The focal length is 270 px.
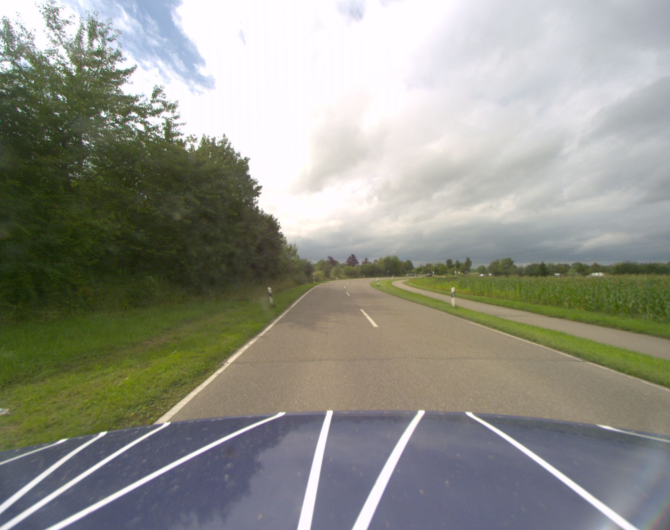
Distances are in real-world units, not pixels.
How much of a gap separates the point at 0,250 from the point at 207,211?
718 cm

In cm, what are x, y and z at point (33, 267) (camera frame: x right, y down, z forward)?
(-953, 9, 837)

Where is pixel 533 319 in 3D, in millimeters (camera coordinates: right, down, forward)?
(9160, 2530, 12634)

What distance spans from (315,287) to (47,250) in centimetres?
2185

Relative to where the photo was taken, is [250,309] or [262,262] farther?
[262,262]

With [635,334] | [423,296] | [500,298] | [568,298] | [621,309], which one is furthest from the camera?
[423,296]

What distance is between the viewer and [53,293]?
892 cm

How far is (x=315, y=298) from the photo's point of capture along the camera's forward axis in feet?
58.0

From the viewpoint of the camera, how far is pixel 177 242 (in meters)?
14.4

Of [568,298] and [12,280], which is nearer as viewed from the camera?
[12,280]

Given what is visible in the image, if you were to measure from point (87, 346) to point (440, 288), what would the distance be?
1236 inches

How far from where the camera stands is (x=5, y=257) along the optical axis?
771cm

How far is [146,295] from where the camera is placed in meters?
12.0

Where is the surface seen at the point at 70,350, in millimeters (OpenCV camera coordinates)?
(-5478, 1767, 5418)

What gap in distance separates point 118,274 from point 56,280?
3206 mm

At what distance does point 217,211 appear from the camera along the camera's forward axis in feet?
51.8

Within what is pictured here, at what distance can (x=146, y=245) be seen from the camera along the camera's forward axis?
13.0m

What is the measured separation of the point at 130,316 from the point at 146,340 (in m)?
4.24

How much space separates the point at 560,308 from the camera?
15382 mm

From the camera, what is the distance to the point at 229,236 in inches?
638

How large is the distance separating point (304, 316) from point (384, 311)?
153 inches

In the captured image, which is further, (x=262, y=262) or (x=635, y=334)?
(x=262, y=262)

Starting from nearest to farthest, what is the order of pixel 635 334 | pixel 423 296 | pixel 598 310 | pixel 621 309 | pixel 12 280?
1. pixel 12 280
2. pixel 635 334
3. pixel 621 309
4. pixel 598 310
5. pixel 423 296
